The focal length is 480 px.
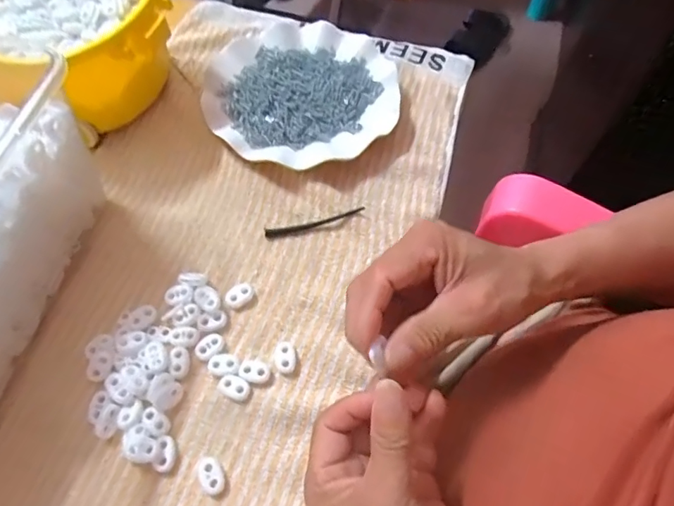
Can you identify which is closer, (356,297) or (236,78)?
(356,297)

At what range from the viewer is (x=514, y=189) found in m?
0.451

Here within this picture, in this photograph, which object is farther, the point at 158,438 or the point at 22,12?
the point at 22,12

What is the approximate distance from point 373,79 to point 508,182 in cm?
16.3

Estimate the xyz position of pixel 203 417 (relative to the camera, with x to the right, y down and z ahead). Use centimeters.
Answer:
(-9.4, 11.5, 33.0)

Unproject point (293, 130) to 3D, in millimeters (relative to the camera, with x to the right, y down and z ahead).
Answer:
(-41, -113, 438)

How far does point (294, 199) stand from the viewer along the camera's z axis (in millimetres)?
416

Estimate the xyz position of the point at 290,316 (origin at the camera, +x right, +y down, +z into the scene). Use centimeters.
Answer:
(-3.6, 4.9, 36.7)

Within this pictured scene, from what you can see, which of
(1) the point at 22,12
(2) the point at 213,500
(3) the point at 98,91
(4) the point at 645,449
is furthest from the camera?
(1) the point at 22,12

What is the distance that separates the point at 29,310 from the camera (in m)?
0.334

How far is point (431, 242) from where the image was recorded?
0.893 feet

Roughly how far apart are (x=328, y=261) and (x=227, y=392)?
130 mm

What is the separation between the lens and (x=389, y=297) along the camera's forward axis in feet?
0.882

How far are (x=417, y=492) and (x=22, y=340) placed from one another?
284 millimetres

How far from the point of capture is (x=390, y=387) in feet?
0.837

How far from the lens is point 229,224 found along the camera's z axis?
40.5 cm

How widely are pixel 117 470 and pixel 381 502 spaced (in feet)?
0.615

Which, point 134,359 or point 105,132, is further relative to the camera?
point 105,132

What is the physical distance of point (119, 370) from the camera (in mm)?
331

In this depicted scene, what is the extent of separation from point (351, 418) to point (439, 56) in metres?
0.396

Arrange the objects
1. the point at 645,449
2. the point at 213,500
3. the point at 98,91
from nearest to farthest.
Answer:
the point at 645,449
the point at 213,500
the point at 98,91

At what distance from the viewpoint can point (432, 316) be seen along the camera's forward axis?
272 millimetres

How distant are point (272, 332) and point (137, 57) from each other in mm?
250
